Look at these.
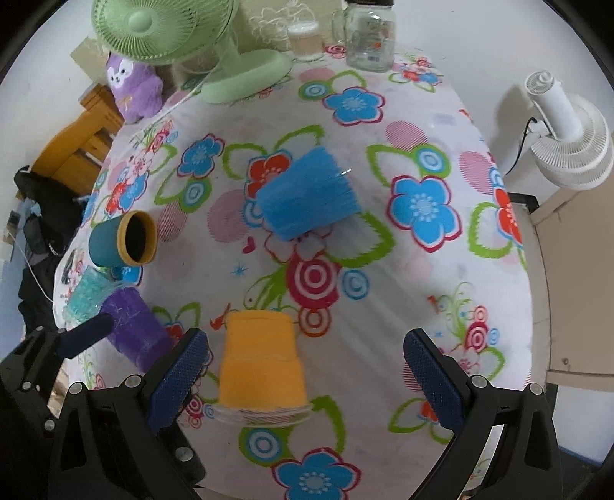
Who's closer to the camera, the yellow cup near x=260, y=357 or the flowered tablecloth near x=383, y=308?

yellow cup

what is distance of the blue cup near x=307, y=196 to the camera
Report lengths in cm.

17.3

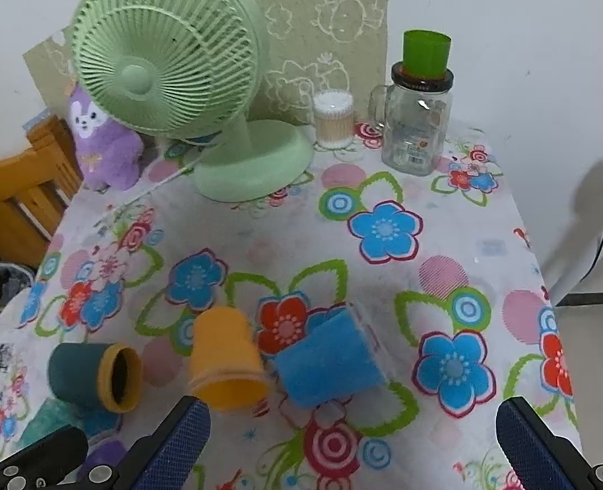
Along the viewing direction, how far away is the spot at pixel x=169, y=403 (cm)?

29.8

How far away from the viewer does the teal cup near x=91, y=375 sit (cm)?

26.7

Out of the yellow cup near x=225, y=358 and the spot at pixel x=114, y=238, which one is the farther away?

spot at pixel x=114, y=238

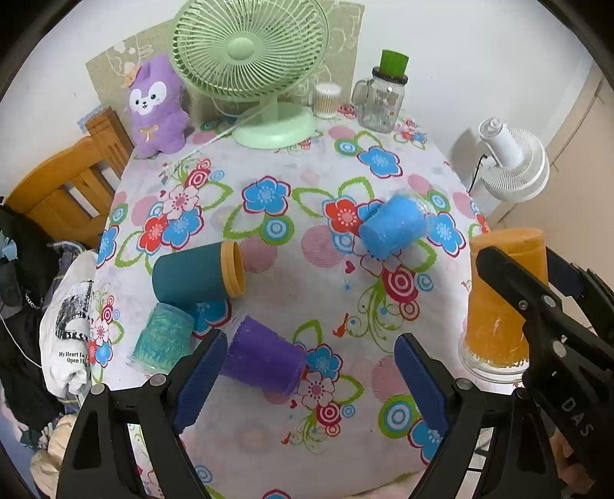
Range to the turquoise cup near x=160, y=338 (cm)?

20.0

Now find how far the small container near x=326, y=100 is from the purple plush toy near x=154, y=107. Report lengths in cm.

35.3

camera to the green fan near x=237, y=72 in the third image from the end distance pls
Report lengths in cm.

30.1

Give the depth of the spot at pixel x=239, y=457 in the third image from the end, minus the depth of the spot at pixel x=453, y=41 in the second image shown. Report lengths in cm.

-23.3

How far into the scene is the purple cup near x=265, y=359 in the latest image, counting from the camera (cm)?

20.0

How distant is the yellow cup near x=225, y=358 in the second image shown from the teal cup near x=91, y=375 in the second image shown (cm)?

14.9

